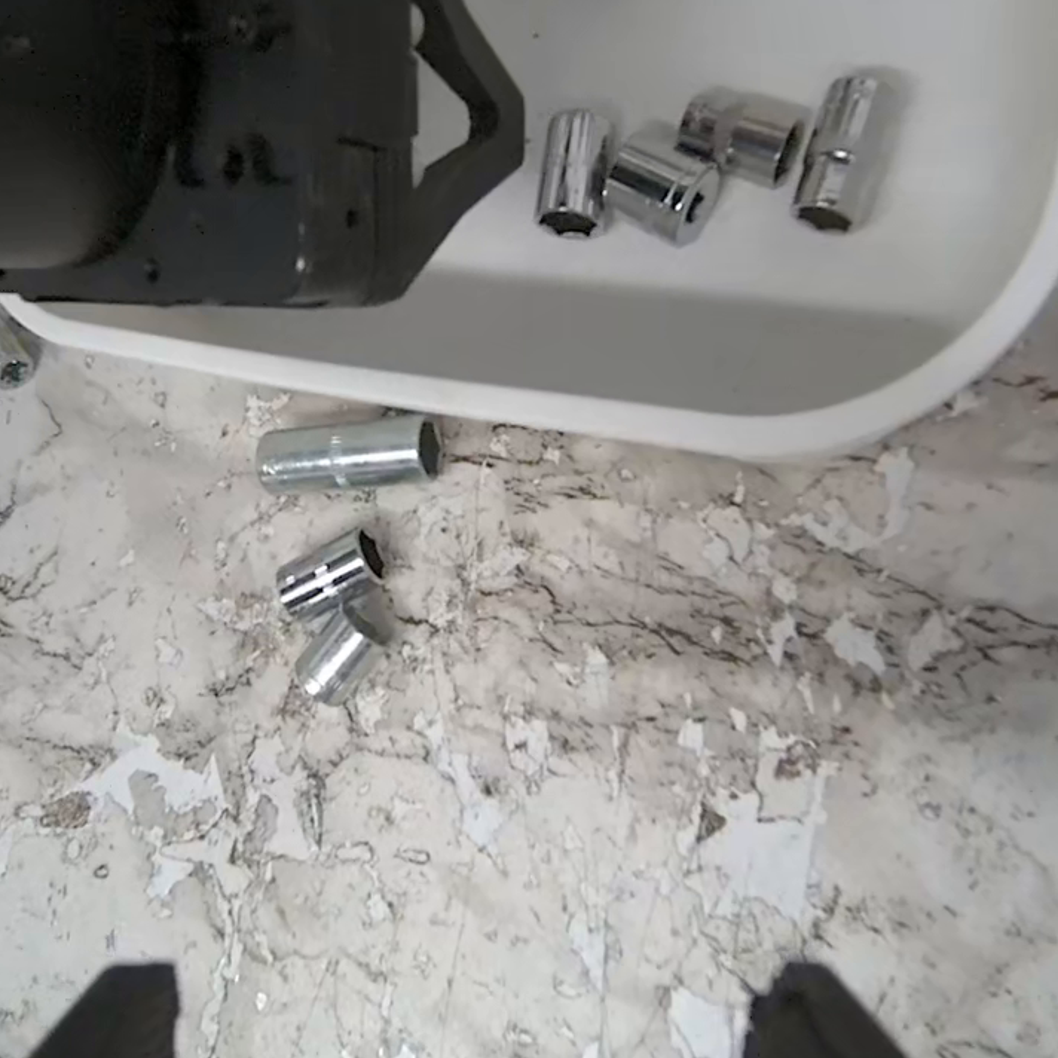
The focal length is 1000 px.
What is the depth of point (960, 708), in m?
0.206
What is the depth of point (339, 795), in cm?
25.4
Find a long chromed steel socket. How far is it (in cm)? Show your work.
Pixel: (348, 458)
Endpoints: (257, 469), (440, 444)
Apparent size = sqrt((440 - 257)^2 + (469 - 444)^2) = 185 px
Real size: about 5.1 cm
Distance = focal length * real size / apparent size = 1000 * 5.1 / 185 = 27.6 cm
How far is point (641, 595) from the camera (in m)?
0.235
